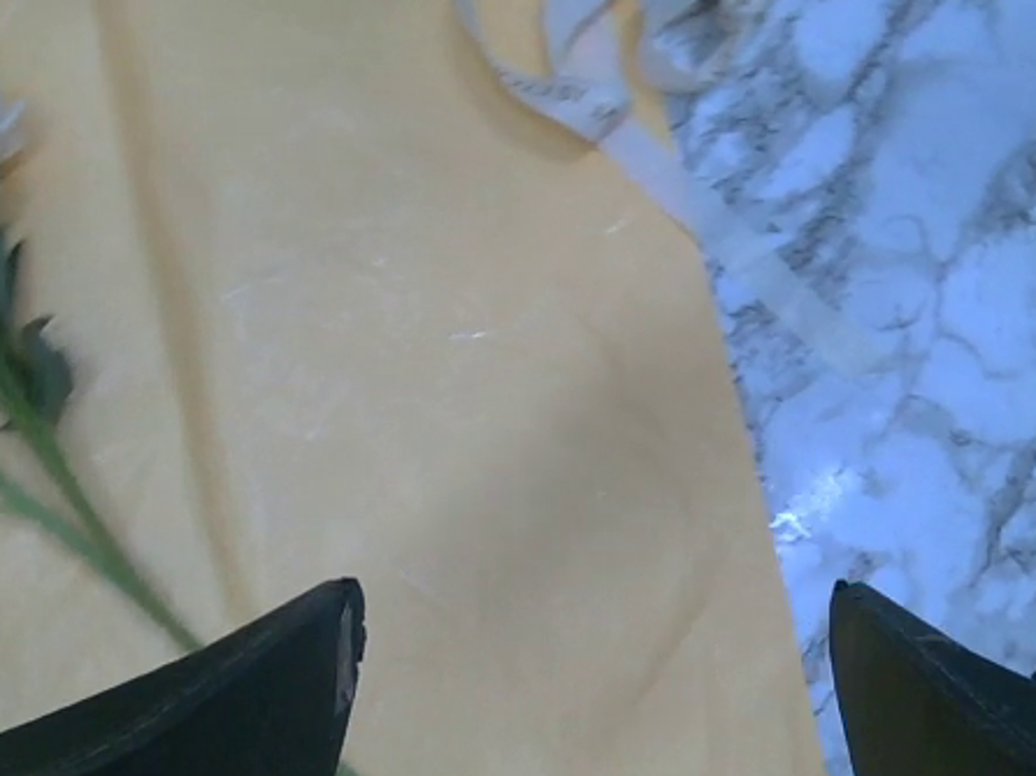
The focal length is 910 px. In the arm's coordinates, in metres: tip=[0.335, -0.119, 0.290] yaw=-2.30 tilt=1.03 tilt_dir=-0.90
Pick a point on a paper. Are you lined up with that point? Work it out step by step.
Paper: pixel (389, 342)
Where the gripper would land if it went straight down: (458, 606)
Error right in the picture ≈ -0.034 m
Error up in the picture ≈ 0.117 m
Picture right, in the arm's axes = (cos(yaw), sin(yaw)) = (cos(-2.30), sin(-2.30)) = (-0.666, -0.746)
Picture up, in the arm's axes = (-sin(yaw), cos(yaw)) = (0.746, -0.666)
Move = error right × picture right + error up × picture up = -0.034 × (-0.666, -0.746) + 0.117 × (0.746, -0.666) = (0.110, -0.053) m
Goal = tip + move = (0.335, -0.119) + (0.110, -0.053) = (0.445, -0.172) m
Length of the move = √(0.110² + (-0.053)²) = 0.122 m
Lined up (within 0.02 m)? 0.122 ≥ 0.02, so no
